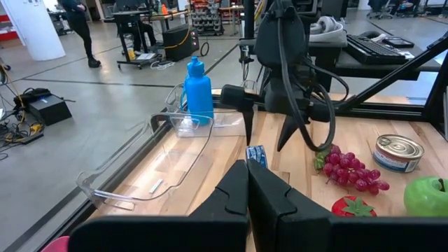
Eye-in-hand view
Query: lateral delta fingertips to the red strawberry
In inches, please. A rough figure will do. Leave out the unit. Use signs: + is right.
Result: +7
Query: I'm trying to aim at the green apple — tell me the sideways and up/down shift. In inches, please. A rough figure will do. Leave out the unit. Count right and up as positive.
Result: +12, -6
Query: Forward gap along the approach axis between gripper tips and the red strawberry? In inches, please. A rough figure will do. Leave out the unit.
Result: 7
Query: wrist camera: gripper needs up or down to point at the red strawberry?
Result: down
